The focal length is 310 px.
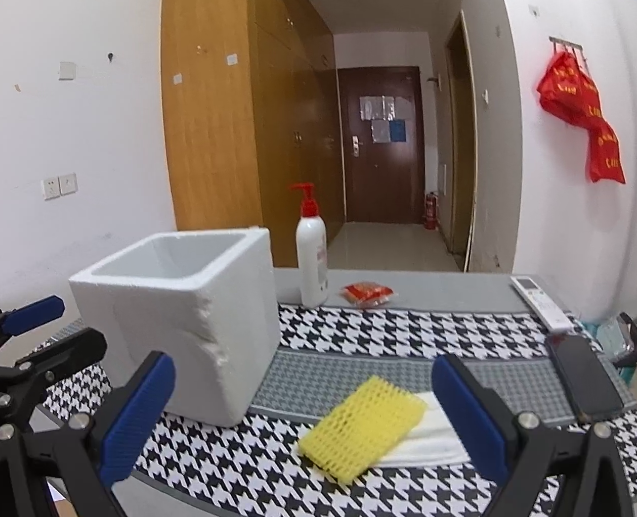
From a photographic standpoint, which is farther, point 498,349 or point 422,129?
point 422,129

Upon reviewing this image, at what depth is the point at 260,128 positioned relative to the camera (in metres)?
1.50

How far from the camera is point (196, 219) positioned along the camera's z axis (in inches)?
66.71

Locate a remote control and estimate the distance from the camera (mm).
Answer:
(543, 308), 403 mm

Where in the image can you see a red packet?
(368, 293)

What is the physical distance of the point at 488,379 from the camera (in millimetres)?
307

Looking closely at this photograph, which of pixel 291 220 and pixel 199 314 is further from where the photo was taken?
pixel 291 220

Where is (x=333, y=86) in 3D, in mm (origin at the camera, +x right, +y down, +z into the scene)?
(196, -2048, 3291)

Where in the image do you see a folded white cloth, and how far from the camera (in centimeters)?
[429,442], 23.6 centimeters

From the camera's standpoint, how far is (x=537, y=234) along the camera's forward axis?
1167mm

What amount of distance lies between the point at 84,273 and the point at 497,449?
358mm

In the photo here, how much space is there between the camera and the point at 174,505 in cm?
17.8

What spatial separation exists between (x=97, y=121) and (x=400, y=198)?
3.45 meters

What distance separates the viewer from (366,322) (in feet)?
1.50

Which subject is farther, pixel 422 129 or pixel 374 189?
pixel 374 189

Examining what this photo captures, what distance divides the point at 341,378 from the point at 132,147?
1.55 meters

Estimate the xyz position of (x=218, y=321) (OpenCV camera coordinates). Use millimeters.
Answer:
(-82, 52, 244)

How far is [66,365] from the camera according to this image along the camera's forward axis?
0.10 metres

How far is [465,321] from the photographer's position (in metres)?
0.43

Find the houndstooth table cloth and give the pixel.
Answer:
(404, 331)

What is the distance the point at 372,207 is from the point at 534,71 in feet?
9.99

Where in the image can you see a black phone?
(586,379)

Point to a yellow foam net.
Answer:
(363, 427)
